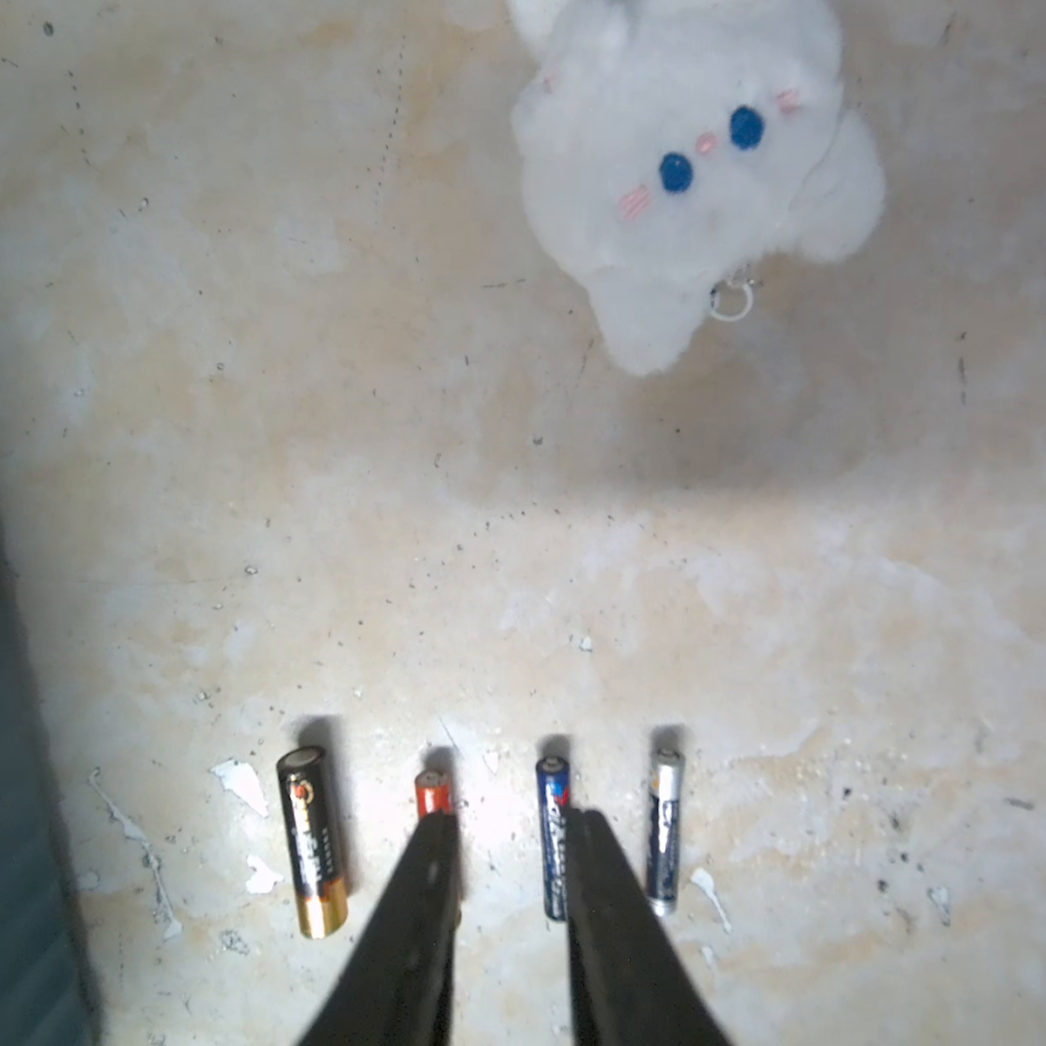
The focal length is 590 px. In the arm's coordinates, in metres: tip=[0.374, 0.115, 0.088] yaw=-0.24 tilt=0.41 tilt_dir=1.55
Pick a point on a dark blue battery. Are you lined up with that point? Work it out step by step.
Dark blue battery: pixel (551, 768)
Going straight down, the gripper lands at: (523, 684)
Gap right in the picture ≈ 0.008 m
Gap up in the picture ≈ -0.021 m
Picture right, in the arm's axes = (cos(yaw), sin(yaw)) = (cos(-0.24), sin(-0.24)) = (0.971, -0.238)
Picture up, in the arm's axes = (-sin(yaw), cos(yaw)) = (0.238, 0.971)
Move = gap right × picture right + gap up × picture up = 0.008 × (0.971, -0.238) + (-0.021) × (0.238, 0.971) = (0.003, -0.022) m
Target = tip + move = (0.374, 0.115) + (0.003, -0.022) = (0.377, 0.093) m
Length of the move = √(0.003² + (-0.022)²) = 0.022 m
Lined up (within 0.02 m)? 0.022 ≥ 0.02, so no
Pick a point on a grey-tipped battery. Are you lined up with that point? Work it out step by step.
Grey-tipped battery: pixel (668, 760)
Going straight down, the gripper lands at: (523, 684)
Gap right in the picture ≈ 0.040 m
Gap up in the picture ≈ -0.017 m
Picture right, in the arm's axes = (cos(yaw), sin(yaw)) = (cos(-0.24), sin(-0.24)) = (0.971, -0.238)
Picture up, in the arm's axes = (-sin(yaw), cos(yaw)) = (0.238, 0.971)
Move = gap right × picture right + gap up × picture up = 0.040 × (0.971, -0.238) + (-0.017) × (0.238, 0.971) = (0.035, -0.026) m
Target = tip + move = (0.374, 0.115) + (0.035, -0.026) = (0.409, 0.089) m
Length of the move = √(0.035² + (-0.026)²) = 0.044 m
Lined up (within 0.02 m)? 0.044 ≥ 0.02, so no
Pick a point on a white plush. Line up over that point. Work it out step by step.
White plush: pixel (650, 71)
Going straight down, the gripper lands at: (523, 684)
Gap right in the picture ≈ 0.025 m
Gap up in the picture ≈ 0.131 m
Picture right, in the arm's axes = (cos(yaw), sin(yaw)) = (cos(-0.24), sin(-0.24)) = (0.971, -0.238)
Picture up, in the arm's axes = (-sin(yaw), cos(yaw)) = (0.238, 0.971)
Move = gap right × picture right + gap up × picture up = 0.025 × (0.971, -0.238) + 0.131 × (0.238, 0.971) = (0.055, 0.121) m
Target = tip + move = (0.374, 0.115) + (0.055, 0.121) = (0.429, 0.236) m
Length of the move = √(0.055² + 0.121²) = 0.133 m
Lined up already (within 0.02 m)? 0.133 ≥ 0.02, so no
